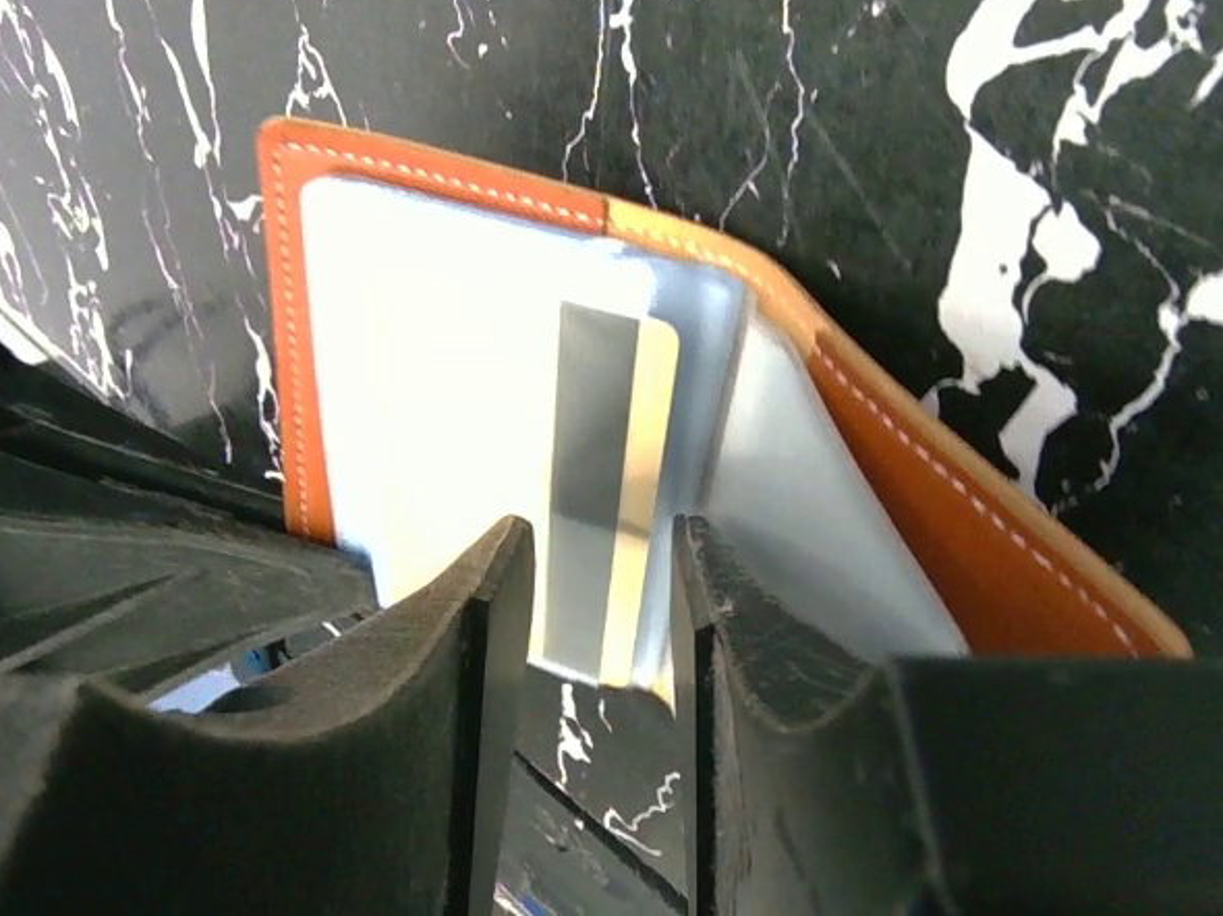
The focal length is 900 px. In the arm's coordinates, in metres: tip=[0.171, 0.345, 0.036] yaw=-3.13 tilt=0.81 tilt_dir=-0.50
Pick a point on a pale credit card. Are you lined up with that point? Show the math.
Pale credit card: at (616, 438)
Spot straight below the gripper: (612, 524)
Offset right in the image ≈ 0.001 m
Offset up in the image ≈ 0.017 m
Image right, in the arm's axes = (cos(yaw), sin(yaw)) = (cos(-3.13), sin(-3.13)) = (-1.000, -0.012)
Image up, in the arm's axes = (-sin(yaw), cos(yaw)) = (0.012, -1.000)
Move = offset right · image right + offset up · image up = 0.001 · (-1.000, -0.012) + 0.017 · (0.012, -1.000) = (-0.001, -0.017) m
New position = tip + move = (0.171, 0.345) + (-0.001, -0.017) = (0.170, 0.328) m
Length of the move = √((-0.001)² + (-0.017)²) = 0.017 m
Lined up (within 0.02 m)? 0.017 < 0.02, so yes
